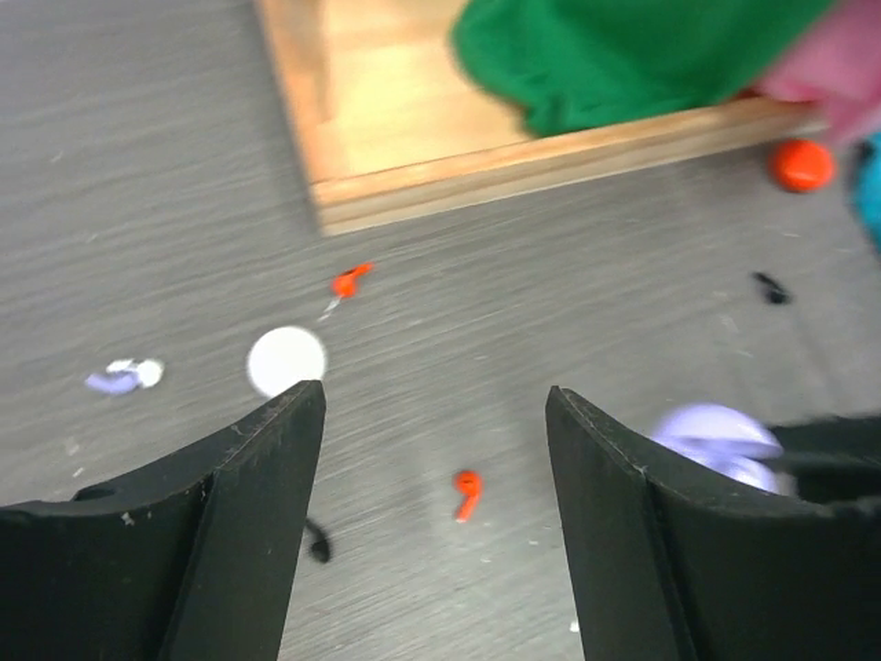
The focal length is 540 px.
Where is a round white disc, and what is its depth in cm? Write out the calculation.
Pixel: (289, 357)
Edge pixels: (248, 372), (321, 345)
Apparent size = sqrt((321 - 248)^2 + (372 - 345)^2) = 78 px
Real size: about 4.9 cm
Distance from the camera = focal length * real size / apparent size = 540 * 4.9 / 78 = 33.9 cm
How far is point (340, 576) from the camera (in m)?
0.34
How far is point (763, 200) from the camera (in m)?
0.47
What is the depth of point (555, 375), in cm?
39.6
